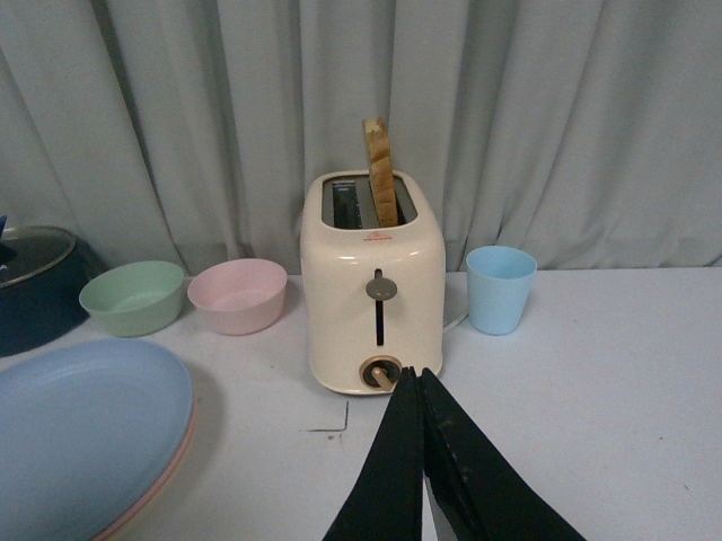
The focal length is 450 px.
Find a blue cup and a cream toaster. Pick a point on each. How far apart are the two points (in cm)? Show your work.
Blue cup: pixel (494, 303), depth ≈ 48.5 cm
Cream toaster: pixel (375, 278), depth ≈ 35.2 cm
Difference across the image ≈ 13.6 cm
Depth difference = 48.5 - 35.2 = 13.3 cm
Distance = √(difference across the image² + depth difference²) = √(13.6² + 13.3²) = 19.0 cm
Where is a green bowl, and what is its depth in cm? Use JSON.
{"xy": [133, 299], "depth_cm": 58.8}
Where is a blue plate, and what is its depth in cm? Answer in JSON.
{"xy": [96, 411], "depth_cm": 42.1}
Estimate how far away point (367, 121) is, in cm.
42.7
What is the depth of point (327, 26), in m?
0.448
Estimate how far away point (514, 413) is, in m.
0.416
